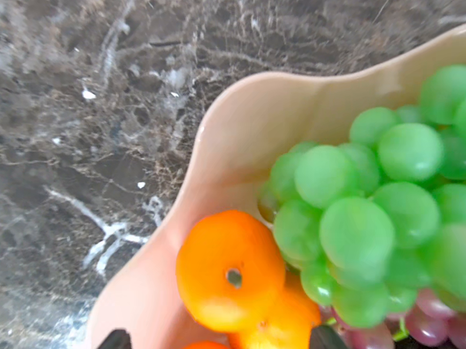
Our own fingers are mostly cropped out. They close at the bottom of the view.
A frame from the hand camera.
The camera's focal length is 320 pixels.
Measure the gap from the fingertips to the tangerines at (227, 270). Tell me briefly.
roughly 2.6 cm

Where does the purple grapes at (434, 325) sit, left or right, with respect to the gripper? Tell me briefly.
Going by the photo, right.

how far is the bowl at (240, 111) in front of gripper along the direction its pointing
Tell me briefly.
Estimated 5.1 cm.

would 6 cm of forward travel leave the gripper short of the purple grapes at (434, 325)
no

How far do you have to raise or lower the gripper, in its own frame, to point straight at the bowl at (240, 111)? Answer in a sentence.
The gripper should go 5.0 cm up.

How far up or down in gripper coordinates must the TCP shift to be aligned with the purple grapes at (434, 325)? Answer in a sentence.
Move 3.8 cm down.

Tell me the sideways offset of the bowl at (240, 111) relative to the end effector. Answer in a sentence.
It comes to 0.8 cm to the right.

